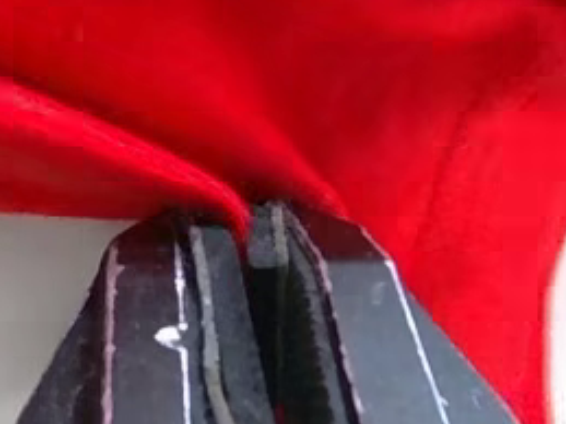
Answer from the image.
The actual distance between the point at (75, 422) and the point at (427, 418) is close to 2.6 cm.
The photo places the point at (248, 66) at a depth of 9.3 cm.
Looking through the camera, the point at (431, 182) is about 10.9 cm away.
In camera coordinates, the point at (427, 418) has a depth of 6.6 cm.
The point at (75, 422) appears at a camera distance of 6.3 cm.
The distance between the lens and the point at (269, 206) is 8.3 cm.
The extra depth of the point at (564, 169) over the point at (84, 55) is 3.5 cm.
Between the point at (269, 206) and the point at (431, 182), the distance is 3.3 cm.
